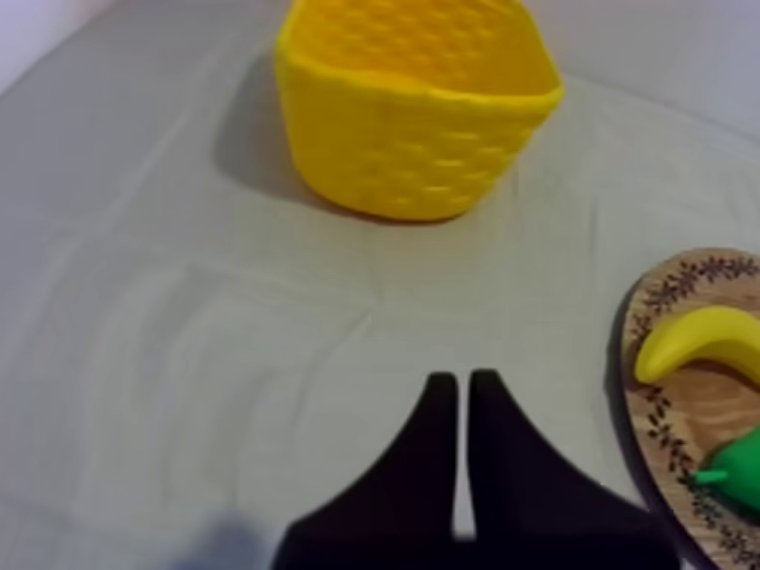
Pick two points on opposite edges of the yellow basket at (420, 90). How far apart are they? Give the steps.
True size ≈ 17.3 cm
Edge pixels: (284, 109), (551, 109)
Size in the image = 551 − 284 = 267 px
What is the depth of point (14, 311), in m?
0.30
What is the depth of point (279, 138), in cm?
48.2
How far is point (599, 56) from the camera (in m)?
0.66
